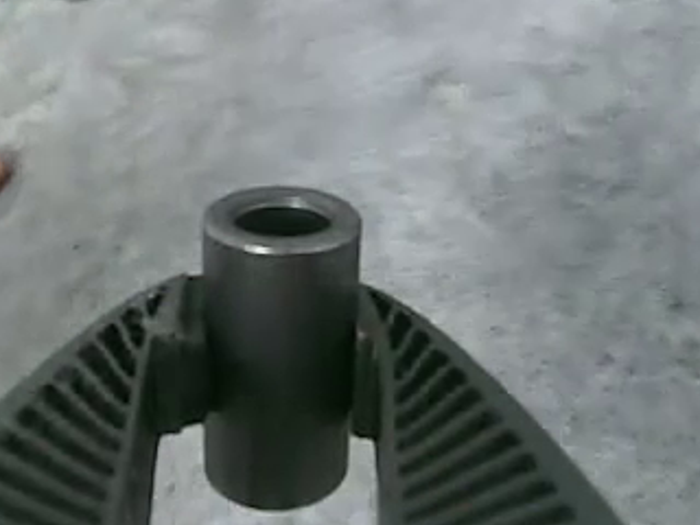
check: width of the held sleeve < 0.03 m? True or false? True
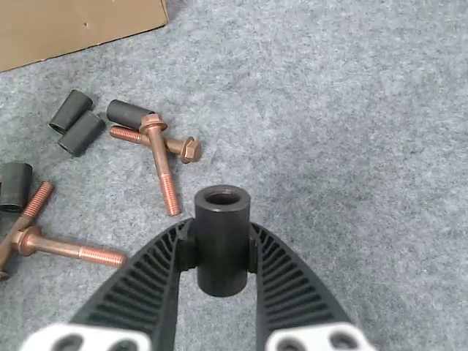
check: width of the upright black sleeve < 0.01 m? True or false? False
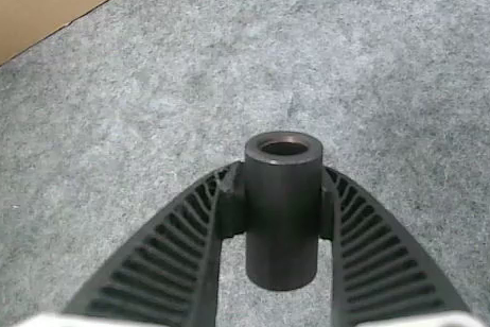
check: width of the upright dark sleeve < 0.03 m? True or false? True
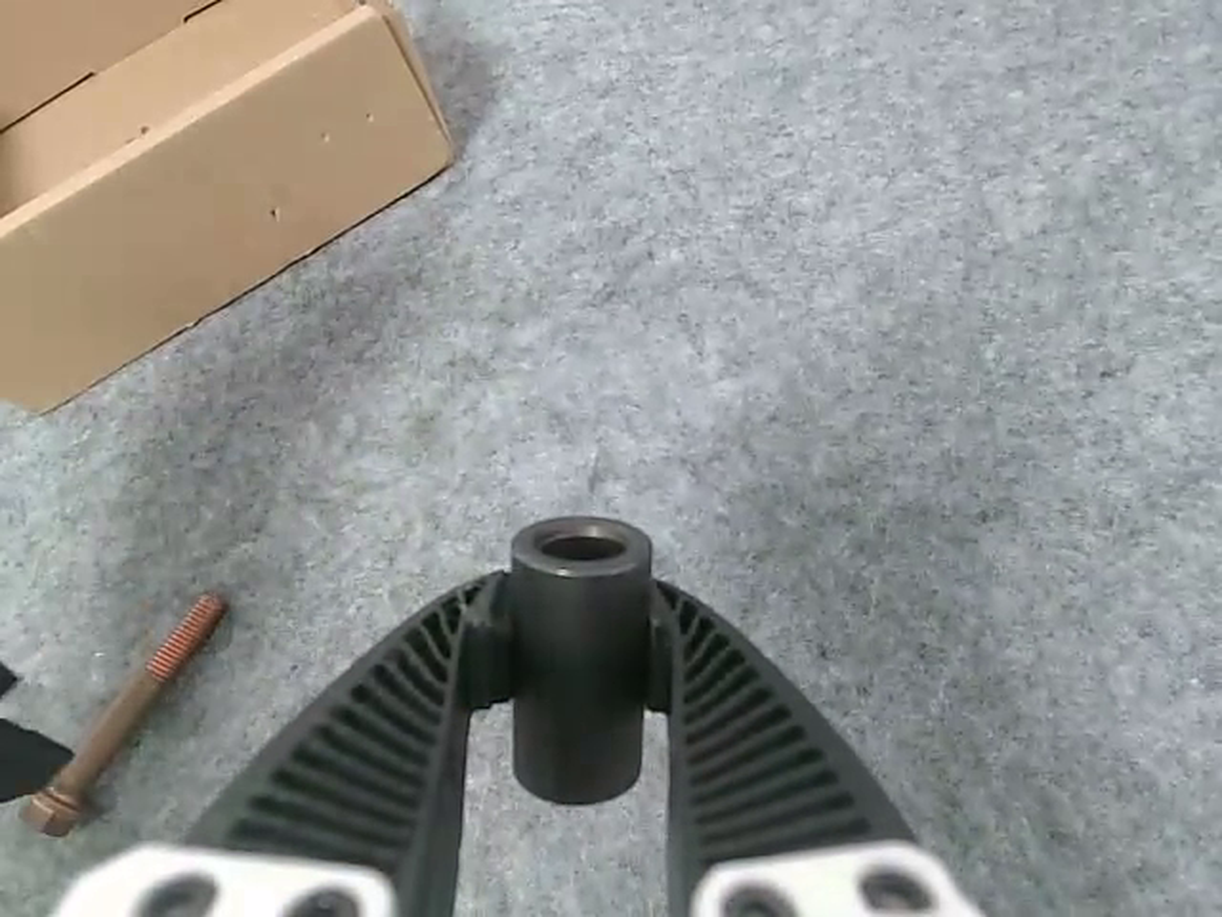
check: width of the dark cylindrical sleeve < 0.04 m? True or false? True
